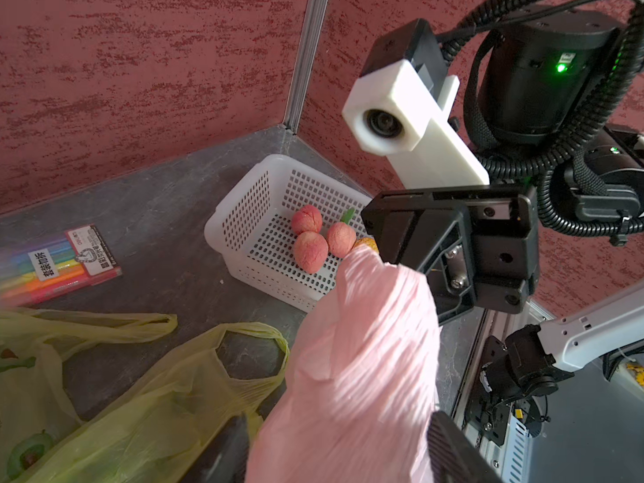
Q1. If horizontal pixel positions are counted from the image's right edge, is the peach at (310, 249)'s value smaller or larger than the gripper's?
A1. larger

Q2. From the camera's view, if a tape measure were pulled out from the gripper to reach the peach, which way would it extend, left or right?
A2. left

